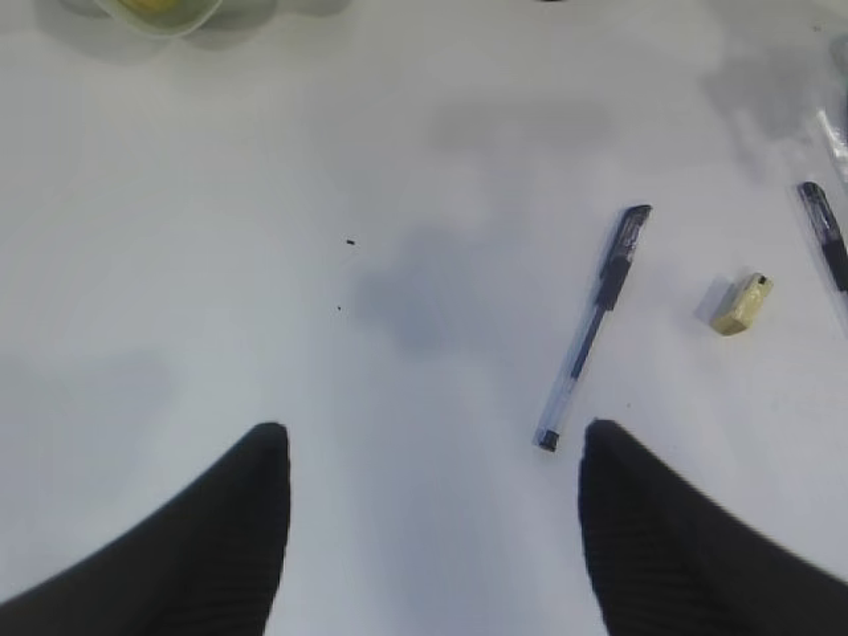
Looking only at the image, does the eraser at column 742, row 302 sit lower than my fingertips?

no

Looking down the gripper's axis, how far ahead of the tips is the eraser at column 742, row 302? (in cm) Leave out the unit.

22

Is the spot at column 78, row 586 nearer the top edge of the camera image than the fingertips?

no

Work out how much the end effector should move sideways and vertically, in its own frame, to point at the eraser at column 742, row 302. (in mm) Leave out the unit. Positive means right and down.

(165, 56)

